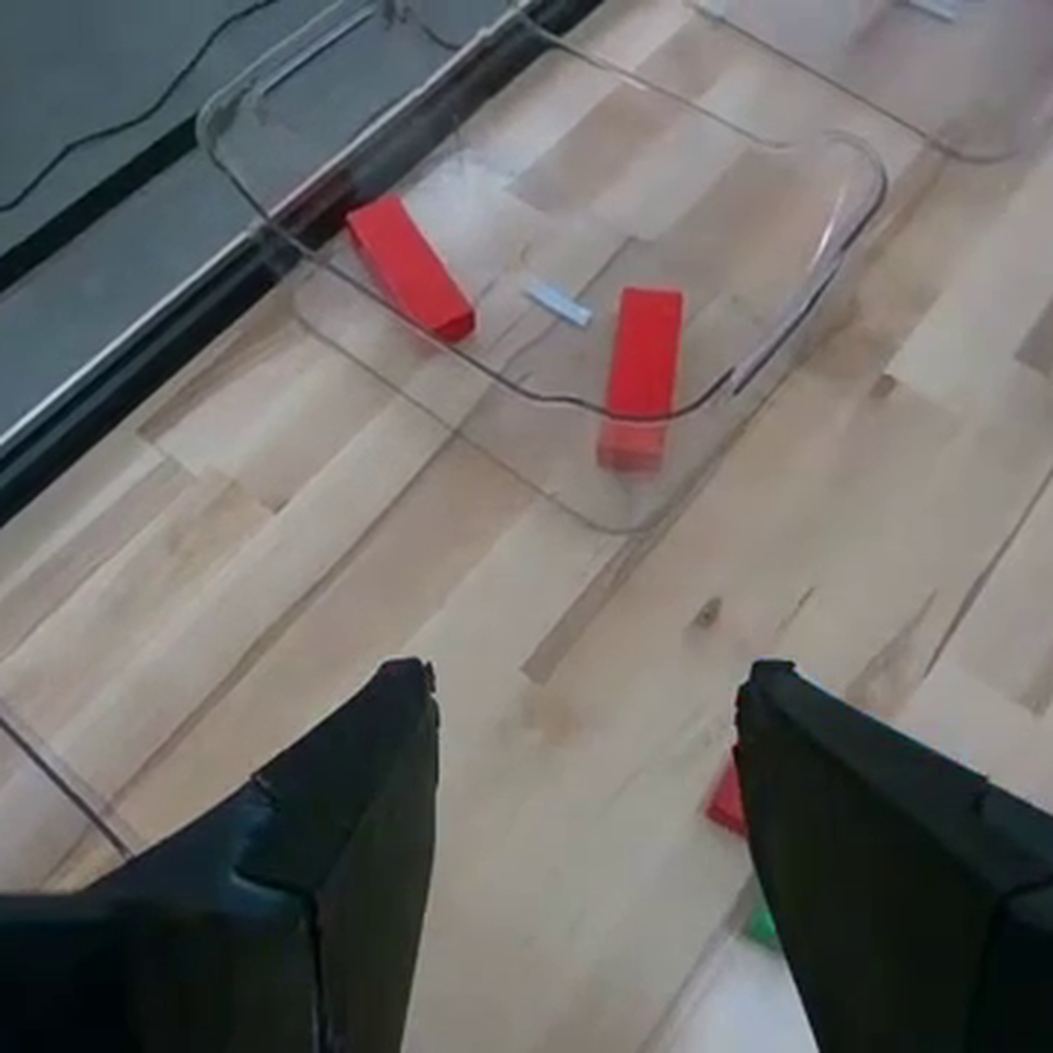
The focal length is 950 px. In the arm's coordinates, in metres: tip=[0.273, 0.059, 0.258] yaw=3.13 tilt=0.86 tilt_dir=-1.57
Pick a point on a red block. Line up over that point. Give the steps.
Red block: at (413, 279)
Spot straight below the gripper: (546, 944)
Offset right in the picture ≈ -0.058 m
Offset up in the picture ≈ 0.295 m
Picture right, in the arm's axes = (cos(yaw), sin(yaw)) = (cos(3.13), sin(3.13)) = (-1.000, 0.012)
Picture up, in the arm's axes = (-sin(yaw), cos(yaw)) = (-0.012, -1.000)
Move = offset right × picture right + offset up × picture up = -0.058 × (-1.000, 0.012) + 0.295 × (-0.012, -1.000) = (0.054, -0.296) m
Target = tip + move = (0.273, 0.059) + (0.054, -0.296) = (0.327, -0.237) m
Distance to move = √(0.054² + (-0.296)²) = 0.301 m
Lined up to begin with (within 0.02 m)? 0.301 ≥ 0.02, so no
